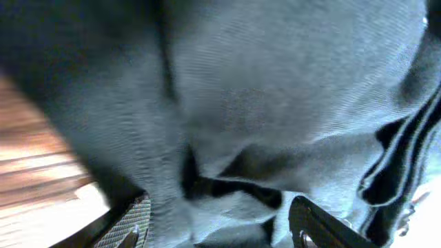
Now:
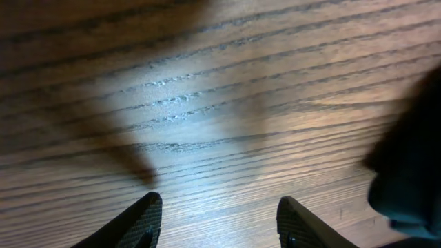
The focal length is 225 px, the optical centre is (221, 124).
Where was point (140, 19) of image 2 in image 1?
out of view
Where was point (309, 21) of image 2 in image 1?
out of view
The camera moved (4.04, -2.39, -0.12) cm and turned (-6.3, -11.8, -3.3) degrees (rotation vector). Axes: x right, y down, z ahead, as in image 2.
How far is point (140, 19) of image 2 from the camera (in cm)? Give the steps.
In image 1: out of view, so can't triangulate
Depth by eye ≈ 5.1 cm
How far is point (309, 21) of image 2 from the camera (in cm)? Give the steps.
In image 1: out of view, so can't triangulate
Depth by eye ≈ 6.1 cm
